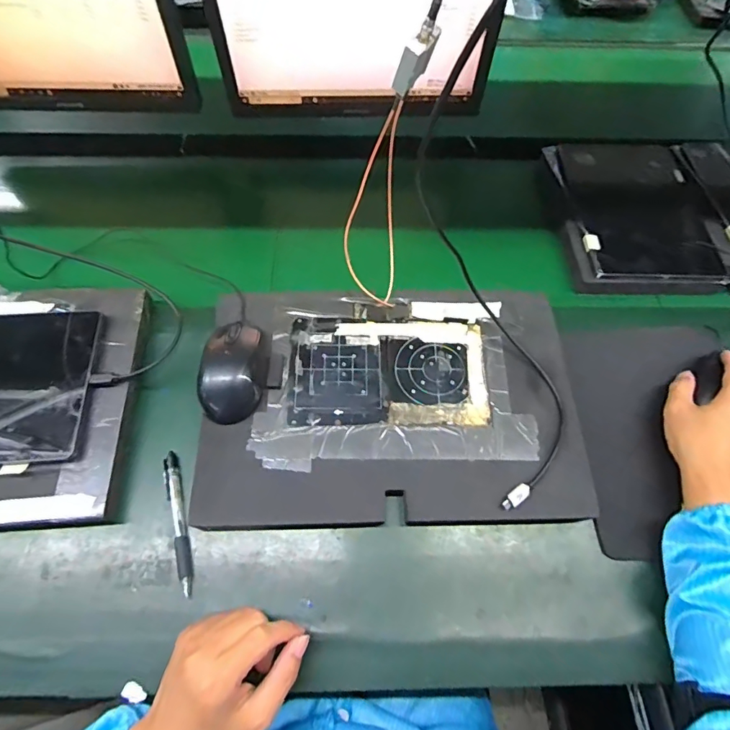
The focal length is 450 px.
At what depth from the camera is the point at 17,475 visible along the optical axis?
413 mm

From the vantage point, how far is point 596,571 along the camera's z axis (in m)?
0.426

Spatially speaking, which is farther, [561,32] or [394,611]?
[561,32]

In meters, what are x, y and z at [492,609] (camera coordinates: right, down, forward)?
(0.116, 0.222, 0.407)

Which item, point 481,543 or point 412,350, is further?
point 412,350

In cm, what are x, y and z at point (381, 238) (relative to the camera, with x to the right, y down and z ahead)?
(2.1, -16.0, 57.0)

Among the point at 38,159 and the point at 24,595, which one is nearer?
the point at 24,595

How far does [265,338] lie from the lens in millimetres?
488

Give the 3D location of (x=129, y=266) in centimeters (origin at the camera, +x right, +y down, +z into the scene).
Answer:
(-31.8, -13.3, 60.5)

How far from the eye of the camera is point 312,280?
2.018ft

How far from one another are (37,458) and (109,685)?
20.7 centimetres

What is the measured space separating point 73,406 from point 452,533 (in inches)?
15.45

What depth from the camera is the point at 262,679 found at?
34.9cm

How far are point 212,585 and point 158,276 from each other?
0.417m

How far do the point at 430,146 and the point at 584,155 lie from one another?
27.1 centimetres

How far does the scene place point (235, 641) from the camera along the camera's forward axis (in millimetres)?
338

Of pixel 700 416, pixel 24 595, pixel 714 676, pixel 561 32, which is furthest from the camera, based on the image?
pixel 561 32

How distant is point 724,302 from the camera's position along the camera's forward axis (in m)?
0.546

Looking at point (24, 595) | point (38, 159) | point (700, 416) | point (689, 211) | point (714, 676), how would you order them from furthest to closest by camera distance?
1. point (38, 159)
2. point (689, 211)
3. point (700, 416)
4. point (24, 595)
5. point (714, 676)

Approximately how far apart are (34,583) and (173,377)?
0.730ft

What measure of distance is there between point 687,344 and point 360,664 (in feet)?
1.715

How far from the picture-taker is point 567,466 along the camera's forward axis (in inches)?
17.13

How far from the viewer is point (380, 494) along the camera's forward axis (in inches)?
17.10
